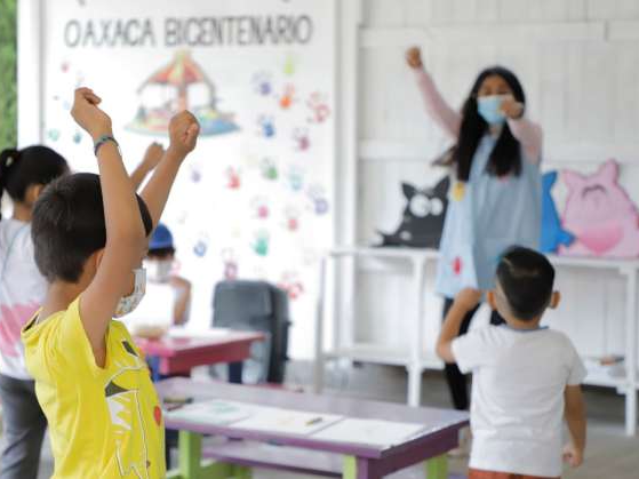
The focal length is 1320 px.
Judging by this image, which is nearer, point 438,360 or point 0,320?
point 0,320

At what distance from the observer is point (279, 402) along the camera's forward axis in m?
3.82

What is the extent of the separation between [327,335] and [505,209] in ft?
6.29

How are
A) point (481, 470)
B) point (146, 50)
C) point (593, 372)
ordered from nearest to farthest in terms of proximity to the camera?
point (481, 470) → point (593, 372) → point (146, 50)

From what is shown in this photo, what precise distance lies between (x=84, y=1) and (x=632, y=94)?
3.10 metres

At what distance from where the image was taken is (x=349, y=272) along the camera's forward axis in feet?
21.5

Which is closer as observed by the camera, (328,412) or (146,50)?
(328,412)

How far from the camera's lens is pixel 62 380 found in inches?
81.5

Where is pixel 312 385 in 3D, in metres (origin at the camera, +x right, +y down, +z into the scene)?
(-0.03, 0.73, 6.57)

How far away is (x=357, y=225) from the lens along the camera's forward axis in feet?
21.5

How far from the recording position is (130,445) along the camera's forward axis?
210cm

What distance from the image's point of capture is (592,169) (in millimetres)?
5955

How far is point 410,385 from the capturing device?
5995 millimetres

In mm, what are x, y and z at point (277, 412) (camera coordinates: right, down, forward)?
(-117, 479, 3660)

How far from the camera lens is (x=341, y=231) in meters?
6.58

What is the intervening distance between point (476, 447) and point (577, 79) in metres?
3.22

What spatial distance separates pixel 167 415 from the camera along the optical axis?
11.9ft

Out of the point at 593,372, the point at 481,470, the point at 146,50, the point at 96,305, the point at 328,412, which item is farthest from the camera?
the point at 146,50

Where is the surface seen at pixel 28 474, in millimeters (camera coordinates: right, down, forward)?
(-751, 607, 3382)

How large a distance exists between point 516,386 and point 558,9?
3291 millimetres

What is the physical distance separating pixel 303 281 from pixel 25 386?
3.28 metres

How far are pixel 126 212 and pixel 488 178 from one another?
10.3ft

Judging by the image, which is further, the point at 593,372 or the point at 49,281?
the point at 593,372
